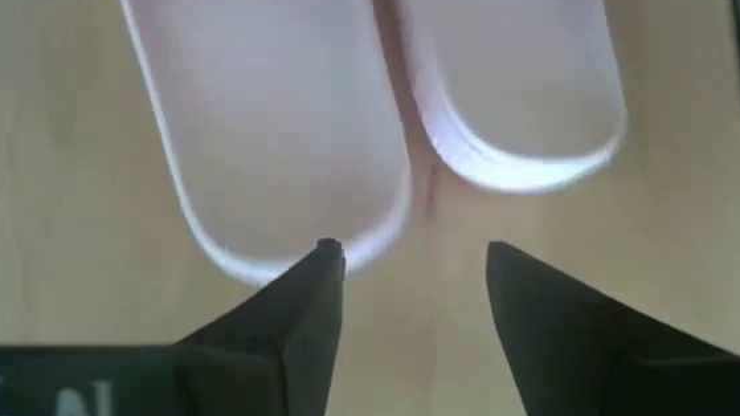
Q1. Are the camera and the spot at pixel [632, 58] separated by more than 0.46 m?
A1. no

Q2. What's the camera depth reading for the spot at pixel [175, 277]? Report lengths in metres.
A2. 0.151 m

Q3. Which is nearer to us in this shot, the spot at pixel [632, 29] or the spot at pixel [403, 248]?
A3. the spot at pixel [403, 248]

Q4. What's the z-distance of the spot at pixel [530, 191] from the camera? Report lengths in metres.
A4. 0.175 m

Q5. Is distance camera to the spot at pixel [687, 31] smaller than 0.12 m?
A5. no

